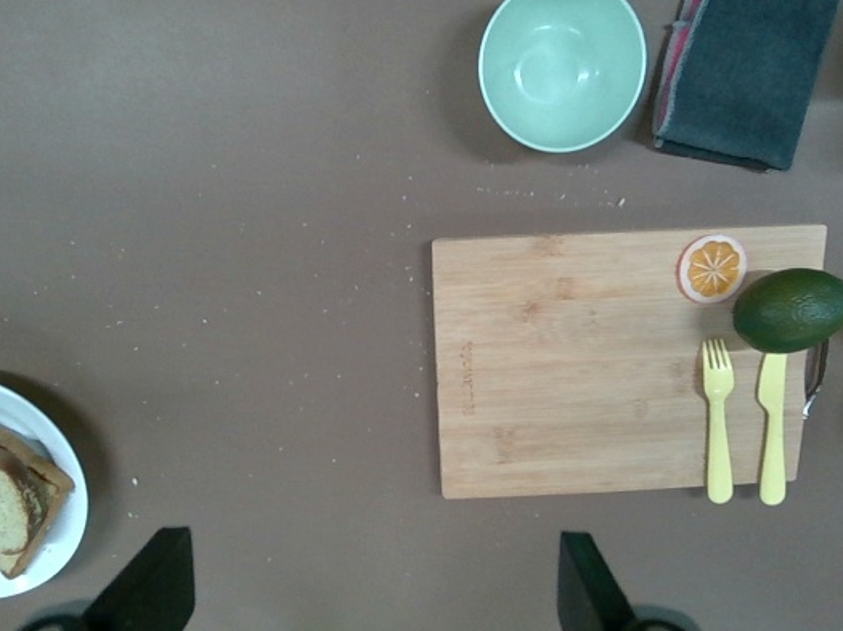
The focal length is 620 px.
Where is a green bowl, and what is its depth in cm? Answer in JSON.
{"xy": [564, 52], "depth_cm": 47.2}
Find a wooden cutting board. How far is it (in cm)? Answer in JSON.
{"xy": [570, 334], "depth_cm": 52.8}
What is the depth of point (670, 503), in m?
0.58
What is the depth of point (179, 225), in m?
0.52
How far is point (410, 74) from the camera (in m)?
0.49
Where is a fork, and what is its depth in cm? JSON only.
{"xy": [716, 365], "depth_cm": 52.7}
